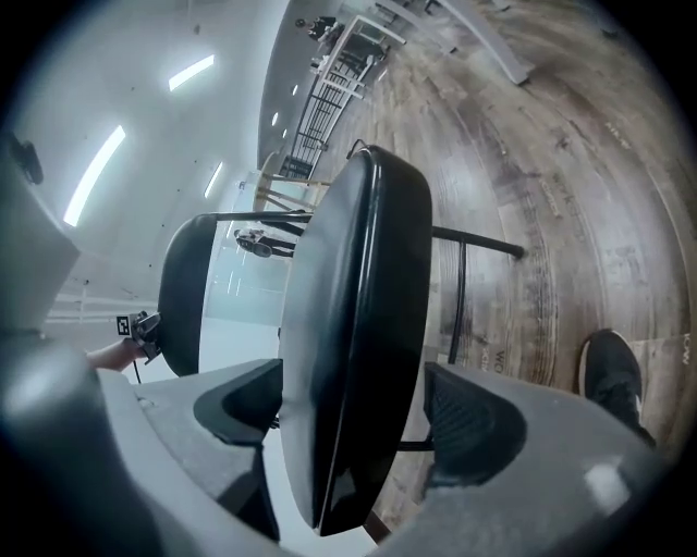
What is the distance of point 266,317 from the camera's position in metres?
4.442

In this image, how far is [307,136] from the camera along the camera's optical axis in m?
3.803

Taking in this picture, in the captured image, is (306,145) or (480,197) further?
(306,145)

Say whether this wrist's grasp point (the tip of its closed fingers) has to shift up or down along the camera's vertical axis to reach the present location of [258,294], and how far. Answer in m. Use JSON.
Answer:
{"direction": "down", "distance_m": 0.379}

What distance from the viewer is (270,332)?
13.821ft

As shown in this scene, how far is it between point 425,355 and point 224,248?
5569mm

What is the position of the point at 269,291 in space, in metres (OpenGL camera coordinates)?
(-2.460, -0.343, -4.629)

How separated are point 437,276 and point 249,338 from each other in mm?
4168

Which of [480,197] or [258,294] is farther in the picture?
[258,294]

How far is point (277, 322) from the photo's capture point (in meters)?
4.583

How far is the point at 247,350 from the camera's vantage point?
2809 mm

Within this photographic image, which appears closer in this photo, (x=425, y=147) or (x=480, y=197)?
(x=480, y=197)

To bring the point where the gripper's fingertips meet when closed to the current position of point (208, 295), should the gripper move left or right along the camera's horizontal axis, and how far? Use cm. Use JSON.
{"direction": "left", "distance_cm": 398.8}

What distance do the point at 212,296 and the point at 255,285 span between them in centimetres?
127.0

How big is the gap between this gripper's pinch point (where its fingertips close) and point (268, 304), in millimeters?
5115

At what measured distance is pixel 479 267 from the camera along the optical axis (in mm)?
350

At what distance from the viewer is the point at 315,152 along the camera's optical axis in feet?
14.526

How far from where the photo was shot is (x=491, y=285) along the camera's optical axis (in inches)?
12.47

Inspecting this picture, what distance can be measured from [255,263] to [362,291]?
5.339 meters

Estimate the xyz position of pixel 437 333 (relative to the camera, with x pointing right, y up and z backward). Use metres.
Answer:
(0.248, -0.156, -0.430)

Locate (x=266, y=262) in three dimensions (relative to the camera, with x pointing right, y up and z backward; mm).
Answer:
(-2619, 523, -4708)

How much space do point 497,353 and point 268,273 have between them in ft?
17.295

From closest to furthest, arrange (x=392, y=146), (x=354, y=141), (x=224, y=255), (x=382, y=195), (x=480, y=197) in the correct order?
(x=382, y=195) → (x=480, y=197) → (x=392, y=146) → (x=354, y=141) → (x=224, y=255)

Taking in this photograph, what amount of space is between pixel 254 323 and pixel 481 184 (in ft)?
17.241

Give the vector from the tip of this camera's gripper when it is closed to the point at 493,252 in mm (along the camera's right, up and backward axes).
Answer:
(350, 118, -213)

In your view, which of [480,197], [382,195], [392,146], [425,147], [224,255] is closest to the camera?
[382,195]

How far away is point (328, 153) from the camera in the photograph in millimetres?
3126
